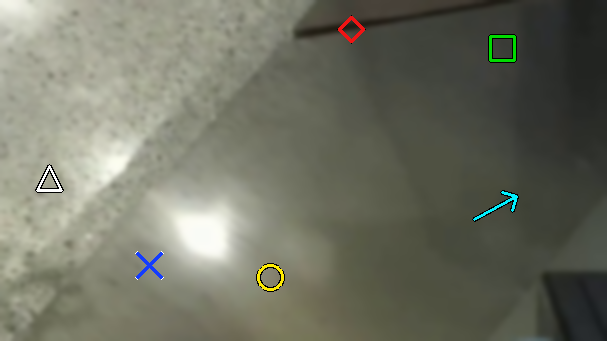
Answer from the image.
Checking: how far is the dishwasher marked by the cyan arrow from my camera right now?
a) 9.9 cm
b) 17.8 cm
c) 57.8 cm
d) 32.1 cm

d

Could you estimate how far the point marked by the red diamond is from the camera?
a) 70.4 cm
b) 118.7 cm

a

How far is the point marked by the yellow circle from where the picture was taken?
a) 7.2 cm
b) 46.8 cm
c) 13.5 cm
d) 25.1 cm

b

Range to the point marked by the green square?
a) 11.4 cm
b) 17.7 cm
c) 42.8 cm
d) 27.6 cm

c

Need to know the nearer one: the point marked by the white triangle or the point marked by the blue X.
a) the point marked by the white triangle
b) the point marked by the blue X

b

